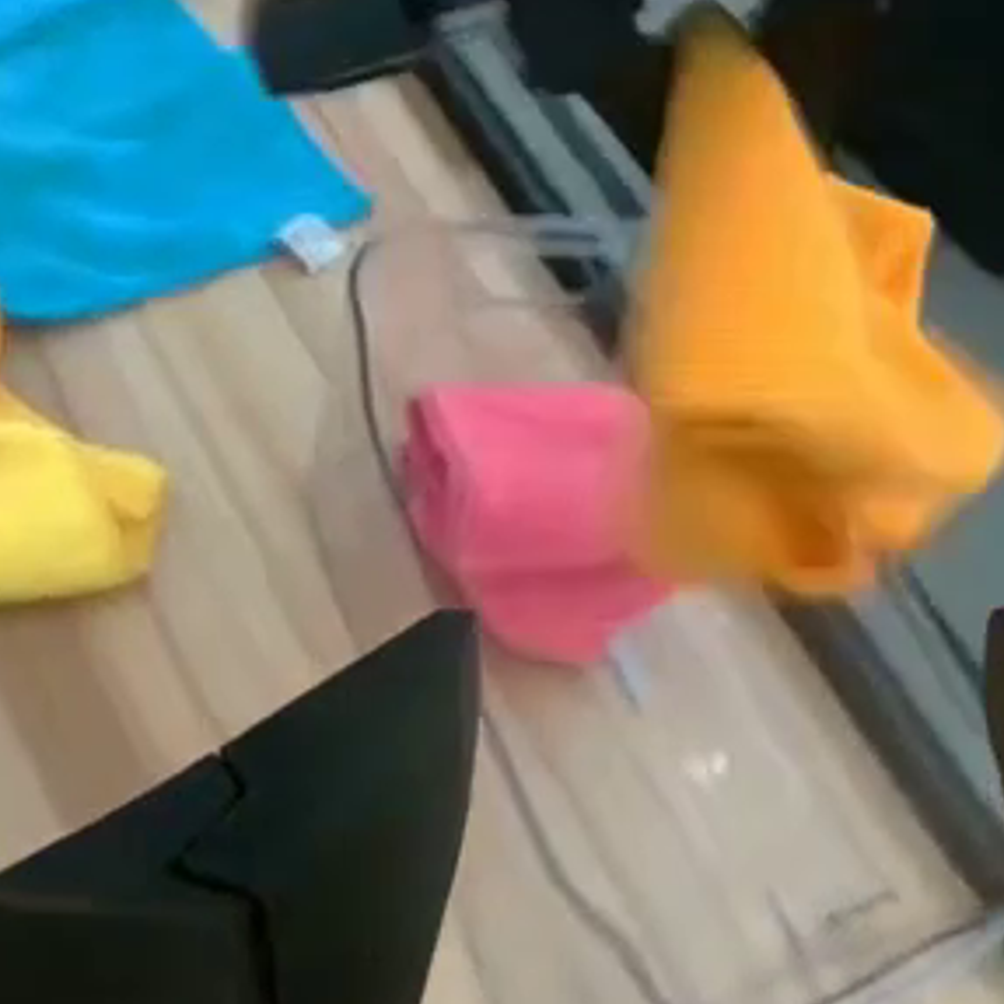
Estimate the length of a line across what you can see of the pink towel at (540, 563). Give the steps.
Actual span ≈ 9.9 cm
Edge pixels: (512, 387), (557, 663)
Apparent span = sqrt((557 - 512)^2 + (663 - 387)^2) = 280 px
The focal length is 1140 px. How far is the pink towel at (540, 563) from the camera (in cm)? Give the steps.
Distance = focal length * actual span / apparent span = 1140 * 9.9 / 280 = 40.3 cm
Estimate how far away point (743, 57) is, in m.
0.230
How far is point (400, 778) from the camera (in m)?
0.081
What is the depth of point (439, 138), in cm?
56.1
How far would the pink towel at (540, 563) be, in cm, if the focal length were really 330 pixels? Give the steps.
Distance = focal length * actual span / apparent span = 330 * 9.9 / 280 = 11.7 cm
